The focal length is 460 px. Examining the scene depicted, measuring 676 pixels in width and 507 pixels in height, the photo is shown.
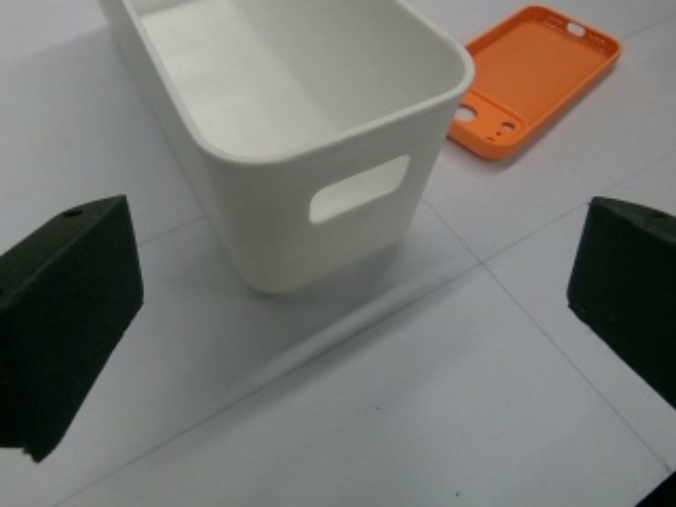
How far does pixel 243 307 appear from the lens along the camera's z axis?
205 mm

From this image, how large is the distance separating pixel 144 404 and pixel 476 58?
287 millimetres

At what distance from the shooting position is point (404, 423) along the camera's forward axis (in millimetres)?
181

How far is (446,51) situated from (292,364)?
135 millimetres

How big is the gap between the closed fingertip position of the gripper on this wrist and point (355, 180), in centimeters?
14.1

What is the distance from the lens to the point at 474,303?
0.21 m

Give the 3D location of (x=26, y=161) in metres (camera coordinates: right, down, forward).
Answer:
(-0.172, -0.051, 0.247)

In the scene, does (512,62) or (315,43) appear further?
(512,62)

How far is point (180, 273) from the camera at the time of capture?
21.3 centimetres

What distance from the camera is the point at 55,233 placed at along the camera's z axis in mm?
73

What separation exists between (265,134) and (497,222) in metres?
0.14

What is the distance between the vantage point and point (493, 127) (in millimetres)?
272

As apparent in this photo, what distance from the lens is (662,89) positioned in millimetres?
302

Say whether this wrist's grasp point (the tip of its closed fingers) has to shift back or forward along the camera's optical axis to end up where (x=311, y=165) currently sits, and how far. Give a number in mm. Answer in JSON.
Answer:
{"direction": "forward", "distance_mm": 29}

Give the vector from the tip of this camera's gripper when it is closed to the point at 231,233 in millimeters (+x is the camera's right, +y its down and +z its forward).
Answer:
(-41, -3, 61)

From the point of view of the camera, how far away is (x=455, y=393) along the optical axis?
0.619 feet

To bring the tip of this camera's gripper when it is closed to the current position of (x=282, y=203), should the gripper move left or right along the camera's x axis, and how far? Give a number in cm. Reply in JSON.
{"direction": "left", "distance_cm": 2.0}

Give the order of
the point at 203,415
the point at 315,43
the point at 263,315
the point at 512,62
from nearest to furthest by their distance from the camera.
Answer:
the point at 203,415, the point at 263,315, the point at 315,43, the point at 512,62

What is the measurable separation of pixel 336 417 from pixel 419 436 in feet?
0.11

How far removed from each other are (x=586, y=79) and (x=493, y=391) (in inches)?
8.52

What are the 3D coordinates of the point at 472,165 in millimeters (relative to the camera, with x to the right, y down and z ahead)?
(75, -49, 259)

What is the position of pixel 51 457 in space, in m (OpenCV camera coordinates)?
(-0.107, 0.076, 0.168)

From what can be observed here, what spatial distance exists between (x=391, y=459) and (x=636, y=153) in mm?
227

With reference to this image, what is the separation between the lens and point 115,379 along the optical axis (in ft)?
0.61

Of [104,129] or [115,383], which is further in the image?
[104,129]

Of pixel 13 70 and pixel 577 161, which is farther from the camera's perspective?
pixel 13 70

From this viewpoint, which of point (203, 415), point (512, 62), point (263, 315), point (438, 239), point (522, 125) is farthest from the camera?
point (512, 62)
